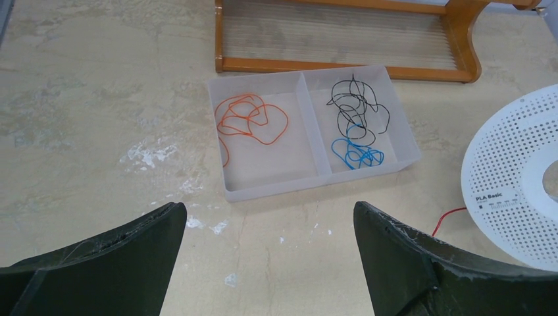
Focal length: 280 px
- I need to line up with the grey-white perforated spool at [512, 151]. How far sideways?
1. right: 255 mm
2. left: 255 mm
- 1
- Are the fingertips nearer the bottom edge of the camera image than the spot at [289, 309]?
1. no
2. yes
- 1
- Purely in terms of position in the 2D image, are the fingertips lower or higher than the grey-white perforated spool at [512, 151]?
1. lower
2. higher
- 1
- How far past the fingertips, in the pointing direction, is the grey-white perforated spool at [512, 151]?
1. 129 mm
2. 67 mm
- 1
